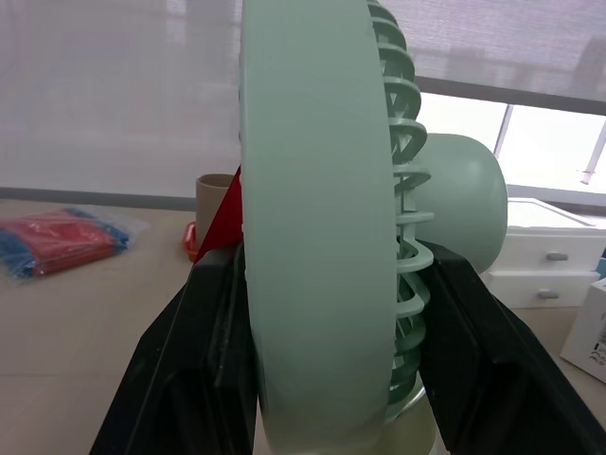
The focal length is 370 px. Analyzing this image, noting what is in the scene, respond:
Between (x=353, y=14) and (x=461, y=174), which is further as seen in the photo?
(x=461, y=174)

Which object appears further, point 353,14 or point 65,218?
point 65,218

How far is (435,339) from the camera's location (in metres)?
0.07

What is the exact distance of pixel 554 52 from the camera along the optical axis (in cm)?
76.7

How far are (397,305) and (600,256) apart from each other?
54.9 centimetres

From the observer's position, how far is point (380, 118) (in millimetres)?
63

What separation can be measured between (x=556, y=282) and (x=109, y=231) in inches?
22.74

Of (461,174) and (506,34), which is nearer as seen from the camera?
(461,174)

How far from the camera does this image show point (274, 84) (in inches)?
2.44

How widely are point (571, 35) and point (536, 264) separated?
0.60m

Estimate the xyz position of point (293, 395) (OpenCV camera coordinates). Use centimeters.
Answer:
(-0.2, 3.0, 6.6)

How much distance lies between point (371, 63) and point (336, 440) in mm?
71

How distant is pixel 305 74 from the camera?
0.208 ft

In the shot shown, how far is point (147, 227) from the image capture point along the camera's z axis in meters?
0.55

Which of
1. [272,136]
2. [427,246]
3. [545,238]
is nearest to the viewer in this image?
[272,136]

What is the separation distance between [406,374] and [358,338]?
0.068ft

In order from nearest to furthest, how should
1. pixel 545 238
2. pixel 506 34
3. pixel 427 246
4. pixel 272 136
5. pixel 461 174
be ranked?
pixel 272 136 < pixel 427 246 < pixel 461 174 < pixel 545 238 < pixel 506 34

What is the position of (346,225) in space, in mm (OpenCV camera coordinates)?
(7, 0, 59)

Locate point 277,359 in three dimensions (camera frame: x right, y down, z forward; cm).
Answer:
(-0.4, 2.3, 6.3)

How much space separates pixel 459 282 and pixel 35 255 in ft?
1.49

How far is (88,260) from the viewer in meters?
0.44

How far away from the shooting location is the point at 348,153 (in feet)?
0.20

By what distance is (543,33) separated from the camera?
74.5cm
